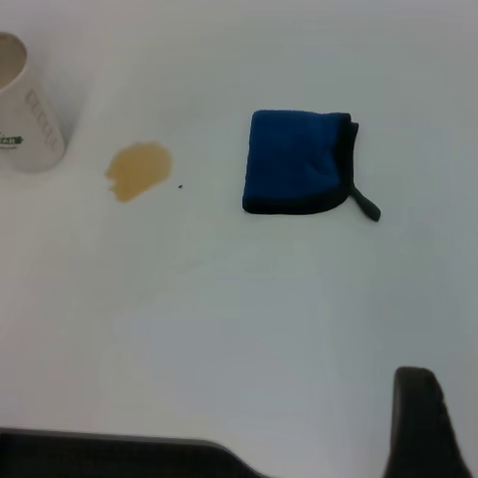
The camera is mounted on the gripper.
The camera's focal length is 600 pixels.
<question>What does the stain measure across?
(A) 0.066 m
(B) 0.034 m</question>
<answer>A</answer>
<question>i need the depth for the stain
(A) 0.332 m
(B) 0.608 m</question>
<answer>B</answer>
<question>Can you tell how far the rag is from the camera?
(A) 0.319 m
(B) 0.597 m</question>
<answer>B</answer>
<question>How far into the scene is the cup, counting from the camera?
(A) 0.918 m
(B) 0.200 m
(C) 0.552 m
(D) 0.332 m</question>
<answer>C</answer>
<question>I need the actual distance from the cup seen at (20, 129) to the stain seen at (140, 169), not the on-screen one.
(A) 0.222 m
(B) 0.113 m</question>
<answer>B</answer>
